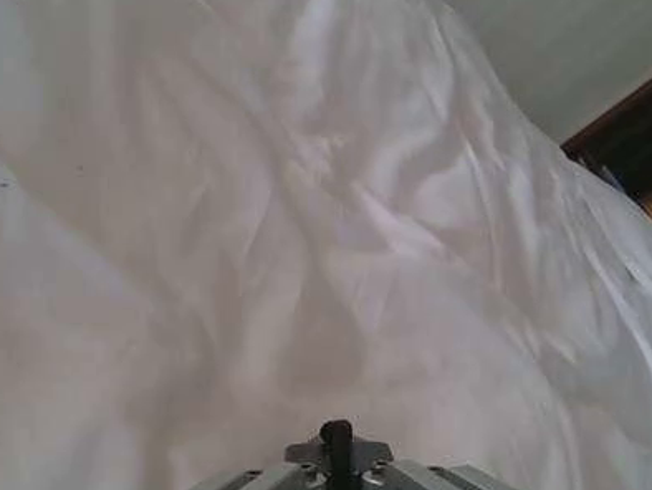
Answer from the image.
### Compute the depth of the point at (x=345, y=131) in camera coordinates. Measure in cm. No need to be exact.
Somewhere near 47 cm.

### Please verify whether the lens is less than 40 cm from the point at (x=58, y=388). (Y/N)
Y.

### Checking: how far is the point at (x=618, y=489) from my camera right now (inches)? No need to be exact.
The depth is 16 in.

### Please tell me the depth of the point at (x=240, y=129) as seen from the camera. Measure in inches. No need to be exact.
That's 12 in.

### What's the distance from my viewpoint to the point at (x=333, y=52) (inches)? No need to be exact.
Approximately 21 in.

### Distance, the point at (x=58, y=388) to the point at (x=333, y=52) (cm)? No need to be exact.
Close to 43 cm.

